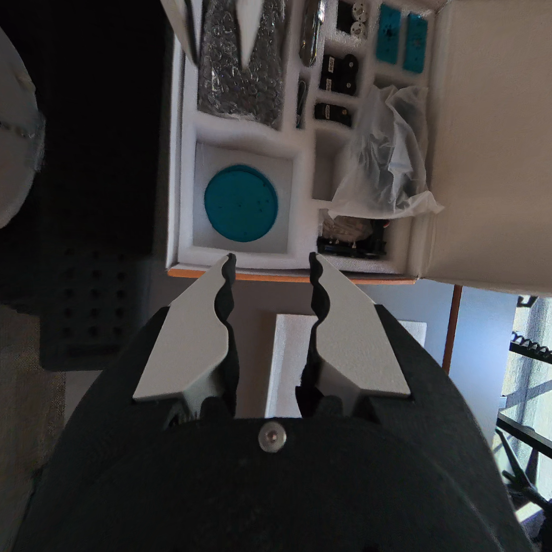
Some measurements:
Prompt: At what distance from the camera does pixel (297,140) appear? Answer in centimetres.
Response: 24.9 centimetres.

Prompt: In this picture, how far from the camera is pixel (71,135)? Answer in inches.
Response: 9.1 inches.

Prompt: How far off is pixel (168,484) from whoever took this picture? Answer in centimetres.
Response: 4.4 centimetres.

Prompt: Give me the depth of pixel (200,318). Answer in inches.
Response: 3.4 inches.

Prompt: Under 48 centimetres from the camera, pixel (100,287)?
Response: Yes.

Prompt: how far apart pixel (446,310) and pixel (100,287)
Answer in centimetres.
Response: 53.0 centimetres.

